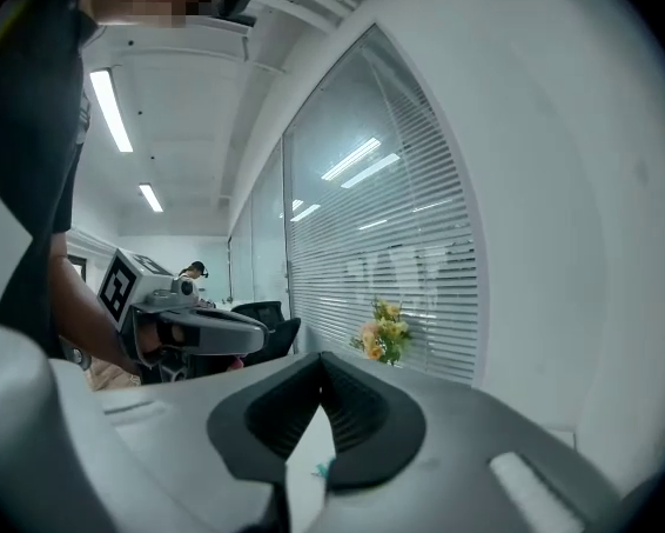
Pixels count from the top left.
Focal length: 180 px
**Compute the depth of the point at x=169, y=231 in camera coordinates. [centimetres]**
It's about 401.3 cm away.

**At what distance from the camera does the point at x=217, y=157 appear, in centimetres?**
About 274.5 cm.

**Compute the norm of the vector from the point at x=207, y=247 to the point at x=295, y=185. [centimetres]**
Roughly 487.6 cm in a straight line.

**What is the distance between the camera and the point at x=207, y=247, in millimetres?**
Approximately 4597 mm.

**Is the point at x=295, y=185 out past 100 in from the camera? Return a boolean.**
False

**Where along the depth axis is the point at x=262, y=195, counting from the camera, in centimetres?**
Depth: 181.7 cm.

